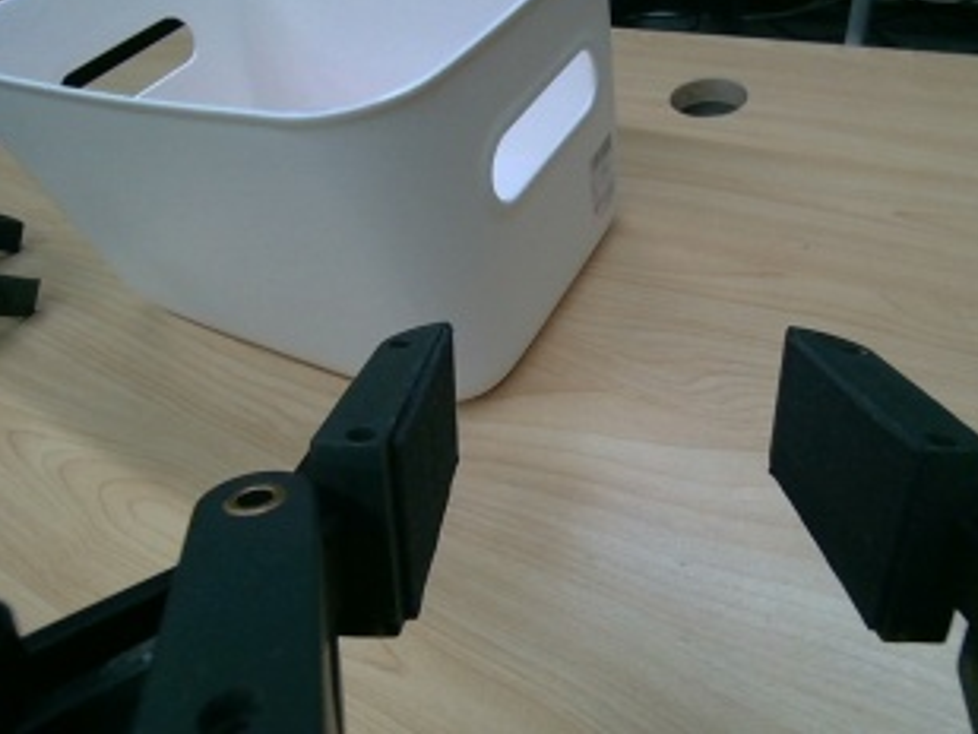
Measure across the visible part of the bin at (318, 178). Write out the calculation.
Physical size ≈ 25.5 cm
Edges: (45, 188), (612, 188)
Apparent size = 612 − 45 = 567 px
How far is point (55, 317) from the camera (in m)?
0.390
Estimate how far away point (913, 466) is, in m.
0.073
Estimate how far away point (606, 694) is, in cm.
22.2
